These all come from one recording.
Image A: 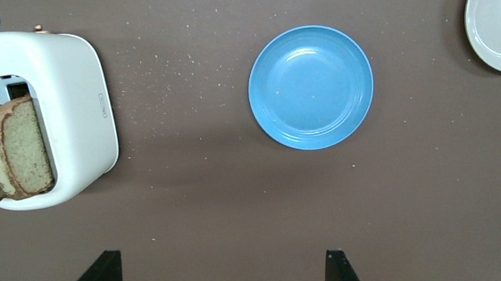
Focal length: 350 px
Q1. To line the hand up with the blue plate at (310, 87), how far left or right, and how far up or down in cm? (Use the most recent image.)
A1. 11.3 to the right, 9.0 up

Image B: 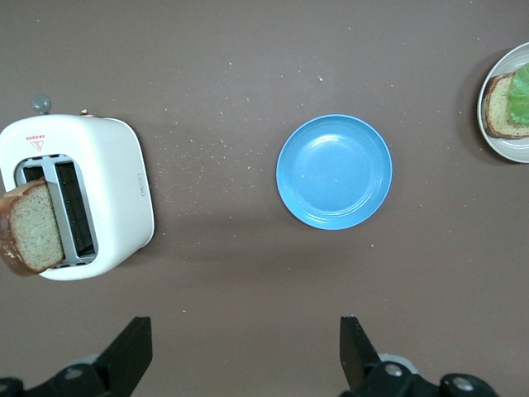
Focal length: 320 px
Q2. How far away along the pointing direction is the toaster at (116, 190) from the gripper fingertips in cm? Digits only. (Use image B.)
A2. 28.4

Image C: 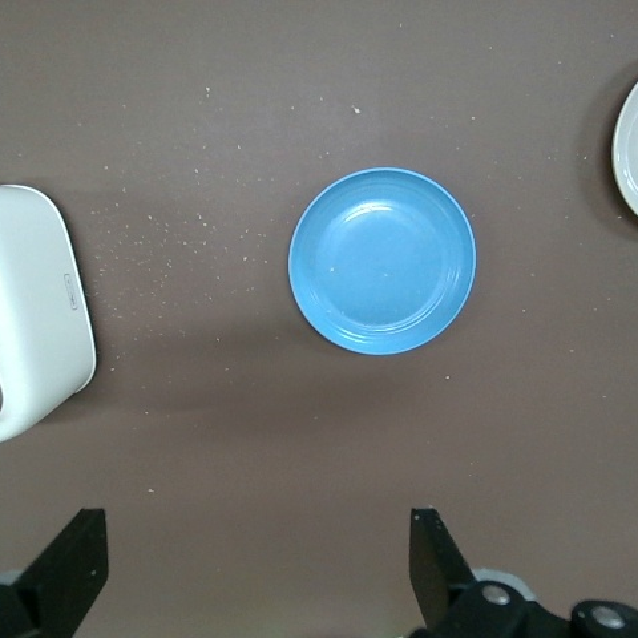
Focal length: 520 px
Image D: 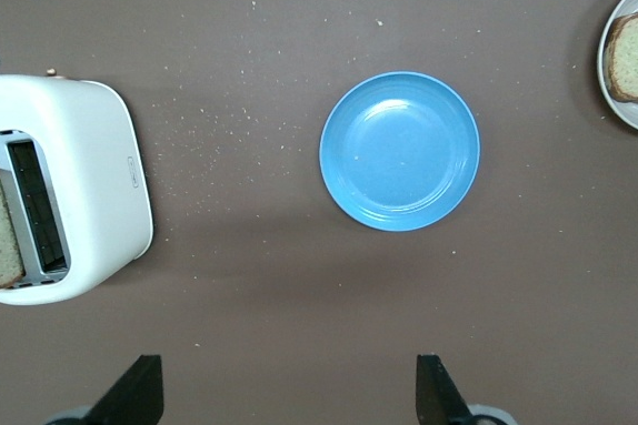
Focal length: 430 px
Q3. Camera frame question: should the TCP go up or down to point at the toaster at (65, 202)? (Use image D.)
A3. up

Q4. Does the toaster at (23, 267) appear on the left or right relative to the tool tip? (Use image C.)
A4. left

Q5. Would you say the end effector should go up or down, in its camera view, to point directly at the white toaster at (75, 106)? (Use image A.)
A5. up

